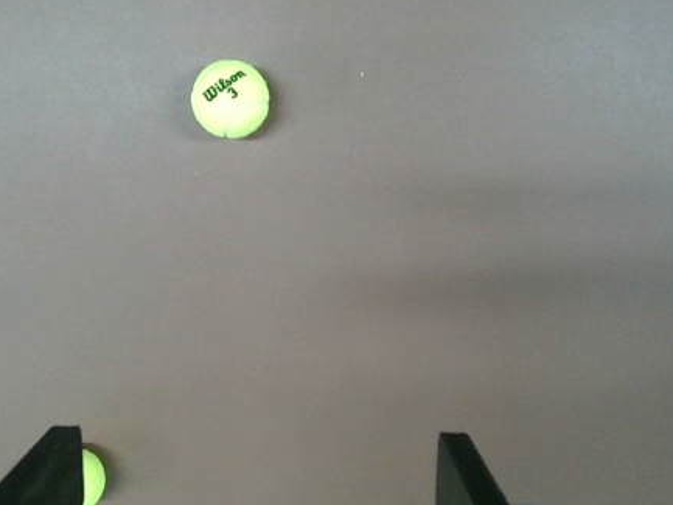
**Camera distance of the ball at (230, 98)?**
50.1 centimetres

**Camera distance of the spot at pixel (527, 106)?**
57.5 centimetres

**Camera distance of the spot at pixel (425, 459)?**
64.8 centimetres

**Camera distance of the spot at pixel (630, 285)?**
61.7 centimetres

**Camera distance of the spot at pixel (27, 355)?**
60.7 centimetres

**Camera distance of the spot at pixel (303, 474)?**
64.7 centimetres

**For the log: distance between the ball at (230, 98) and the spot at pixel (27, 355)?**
34.8 centimetres

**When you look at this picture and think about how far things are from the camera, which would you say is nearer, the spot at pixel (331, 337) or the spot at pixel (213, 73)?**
the spot at pixel (213, 73)

